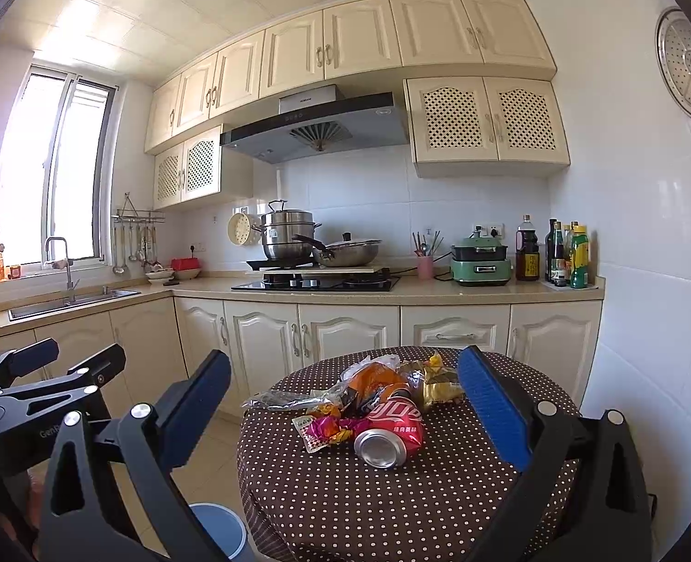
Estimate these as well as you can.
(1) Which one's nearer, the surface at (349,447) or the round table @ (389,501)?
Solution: The round table @ (389,501)
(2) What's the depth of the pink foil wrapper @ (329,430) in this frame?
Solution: 0.337 m
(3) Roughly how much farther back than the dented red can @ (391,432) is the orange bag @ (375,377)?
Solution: 0.167 m
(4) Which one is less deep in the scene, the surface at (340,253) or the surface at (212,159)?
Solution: The surface at (340,253)
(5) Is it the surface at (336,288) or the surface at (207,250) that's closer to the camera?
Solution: The surface at (336,288)
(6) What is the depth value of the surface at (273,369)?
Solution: 1.221 m
